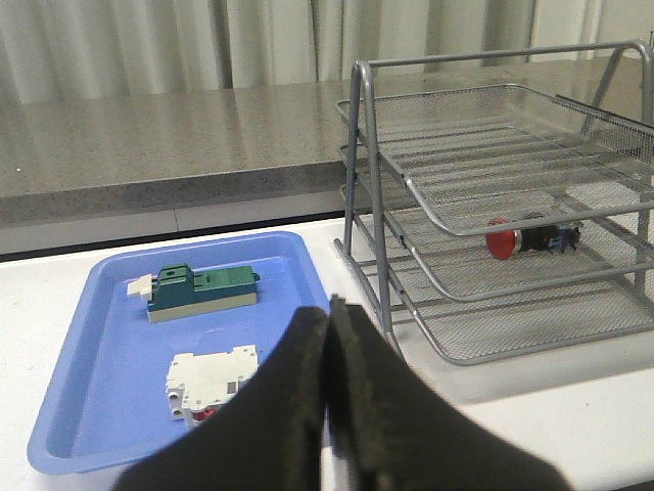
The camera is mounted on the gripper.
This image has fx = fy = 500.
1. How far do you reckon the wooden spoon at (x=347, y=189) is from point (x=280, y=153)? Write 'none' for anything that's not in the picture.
none
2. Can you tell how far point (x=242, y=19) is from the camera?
I'd say 43.9 in.
